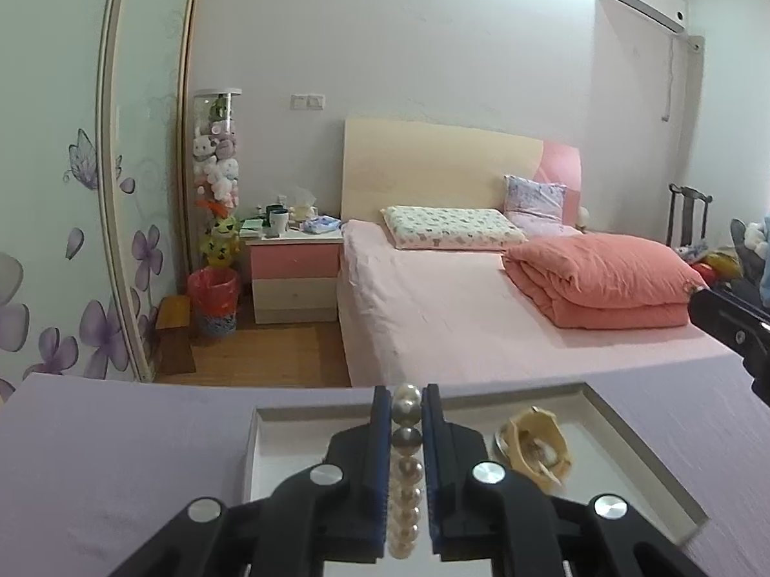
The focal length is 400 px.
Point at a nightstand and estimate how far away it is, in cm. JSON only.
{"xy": [295, 268], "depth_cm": 186.3}
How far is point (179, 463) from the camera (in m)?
0.274
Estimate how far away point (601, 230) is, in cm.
260.9
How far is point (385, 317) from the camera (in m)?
1.219
